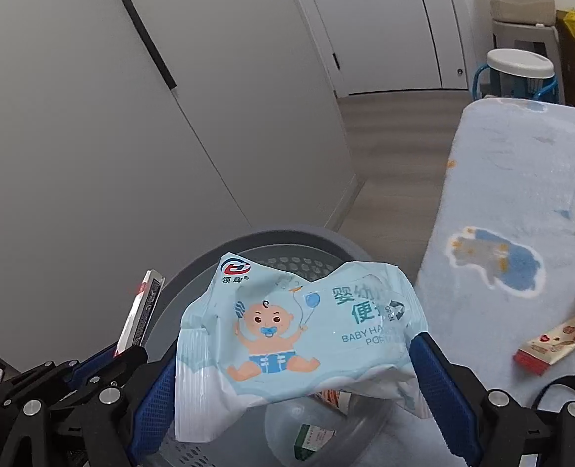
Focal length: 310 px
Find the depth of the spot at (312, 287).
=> 0.118m
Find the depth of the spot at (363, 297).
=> 0.113m
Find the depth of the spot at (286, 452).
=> 0.357m
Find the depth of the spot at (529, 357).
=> 0.129m
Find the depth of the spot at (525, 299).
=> 0.170m
